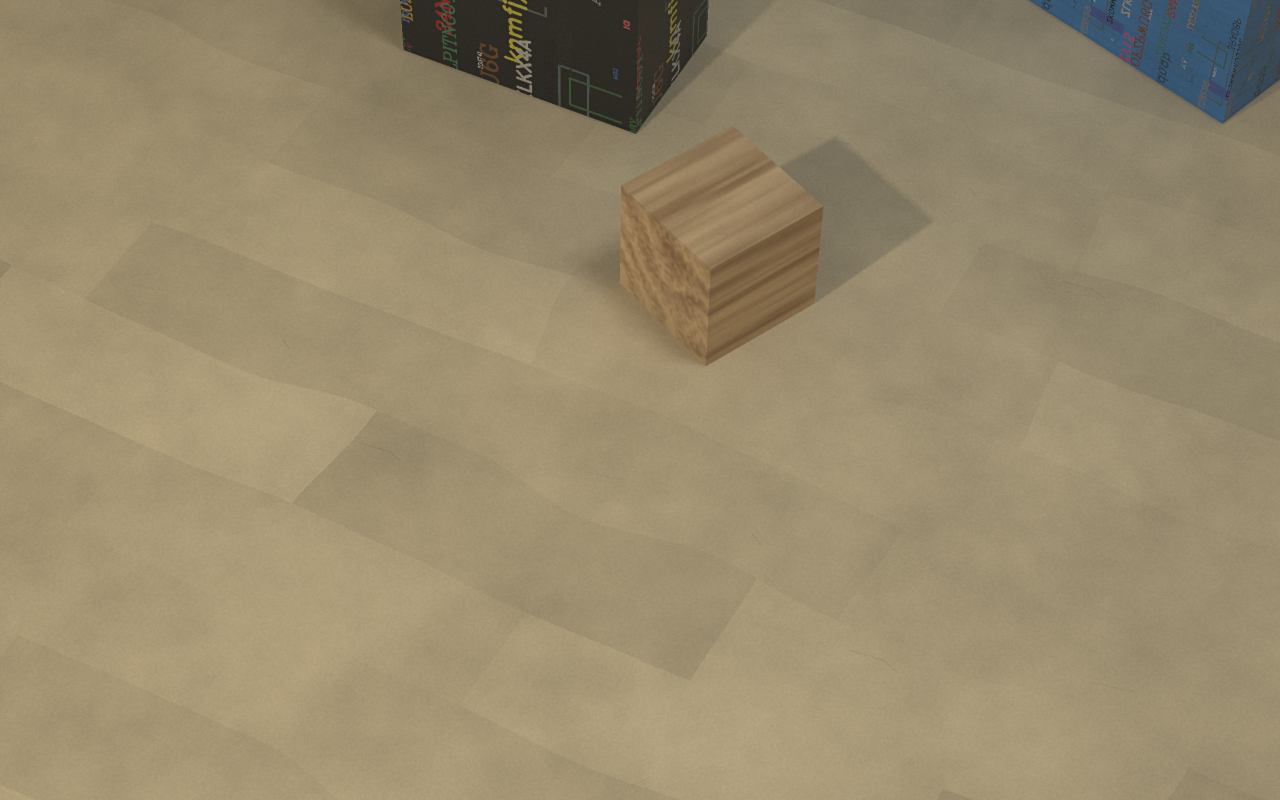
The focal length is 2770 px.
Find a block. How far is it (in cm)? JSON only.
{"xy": [719, 244], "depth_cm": 95.2}
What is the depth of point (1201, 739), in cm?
88.3
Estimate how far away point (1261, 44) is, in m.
1.049
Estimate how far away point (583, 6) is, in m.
1.022
